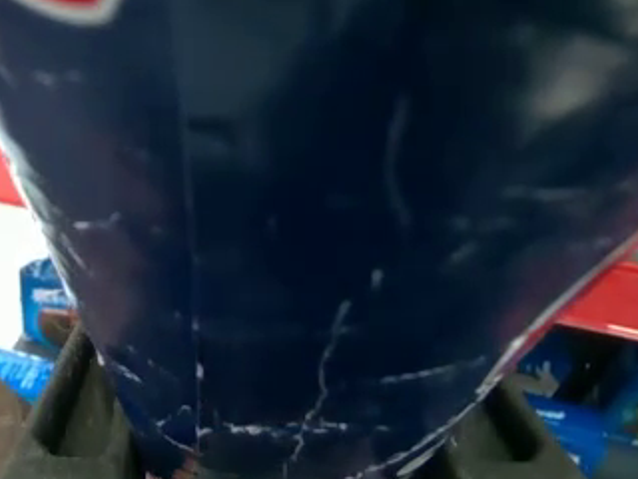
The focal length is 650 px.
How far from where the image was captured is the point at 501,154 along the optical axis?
0.134 ft

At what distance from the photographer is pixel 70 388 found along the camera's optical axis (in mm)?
86

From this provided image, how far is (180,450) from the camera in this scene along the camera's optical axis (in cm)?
7.1

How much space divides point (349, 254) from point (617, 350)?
78.9 centimetres

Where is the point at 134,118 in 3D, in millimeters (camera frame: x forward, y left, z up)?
(38, 11, 7)

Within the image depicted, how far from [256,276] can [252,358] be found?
1.0 centimetres

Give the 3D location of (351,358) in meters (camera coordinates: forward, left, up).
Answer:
(0.055, -0.003, -0.010)

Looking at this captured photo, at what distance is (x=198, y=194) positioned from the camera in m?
0.041

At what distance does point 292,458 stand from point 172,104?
0.150ft

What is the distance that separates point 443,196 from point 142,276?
0.022 meters

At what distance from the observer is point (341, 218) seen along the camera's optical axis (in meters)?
0.043

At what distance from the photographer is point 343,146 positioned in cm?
3.9

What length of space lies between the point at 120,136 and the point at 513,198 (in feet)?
0.079

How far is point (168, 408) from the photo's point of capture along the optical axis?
0.064m

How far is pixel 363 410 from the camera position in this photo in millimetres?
62

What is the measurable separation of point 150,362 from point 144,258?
0.048 ft

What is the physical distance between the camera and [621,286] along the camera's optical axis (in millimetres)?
385

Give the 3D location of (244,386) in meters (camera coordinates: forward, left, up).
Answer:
(0.058, 0.006, -0.013)
